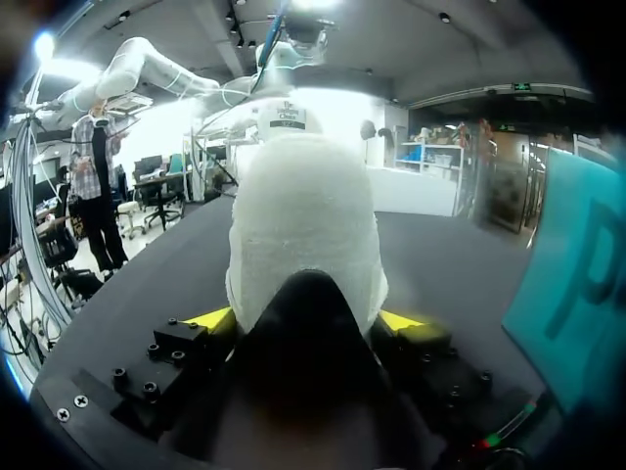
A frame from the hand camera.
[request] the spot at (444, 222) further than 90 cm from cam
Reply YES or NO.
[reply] NO
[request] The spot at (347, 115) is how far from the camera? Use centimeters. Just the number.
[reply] 410.4
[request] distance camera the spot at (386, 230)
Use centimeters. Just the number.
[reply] 33.5
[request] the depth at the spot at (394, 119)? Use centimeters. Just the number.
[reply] 428.0
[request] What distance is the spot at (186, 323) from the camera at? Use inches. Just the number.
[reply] 2.8
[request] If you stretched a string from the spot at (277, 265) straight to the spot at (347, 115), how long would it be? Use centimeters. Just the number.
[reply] 502.0
